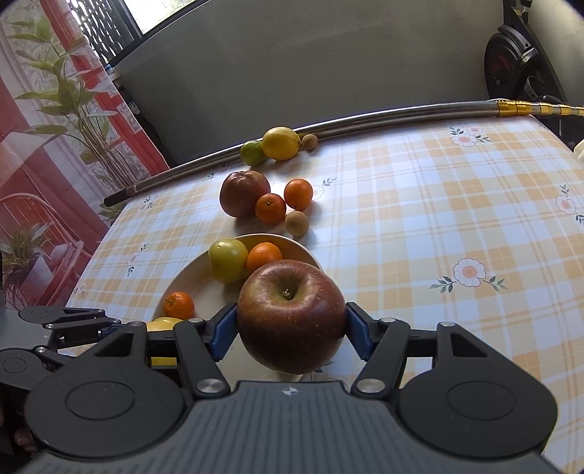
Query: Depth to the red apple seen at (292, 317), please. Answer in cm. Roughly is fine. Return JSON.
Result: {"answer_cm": 11}
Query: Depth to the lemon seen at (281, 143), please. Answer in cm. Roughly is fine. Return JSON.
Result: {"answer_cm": 41}
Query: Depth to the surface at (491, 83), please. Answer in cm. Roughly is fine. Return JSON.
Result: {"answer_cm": 84}
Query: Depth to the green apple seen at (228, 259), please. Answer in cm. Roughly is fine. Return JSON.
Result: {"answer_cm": 27}
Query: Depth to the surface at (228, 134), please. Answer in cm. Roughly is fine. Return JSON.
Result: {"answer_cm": 157}
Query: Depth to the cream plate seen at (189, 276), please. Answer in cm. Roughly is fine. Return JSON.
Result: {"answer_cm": 30}
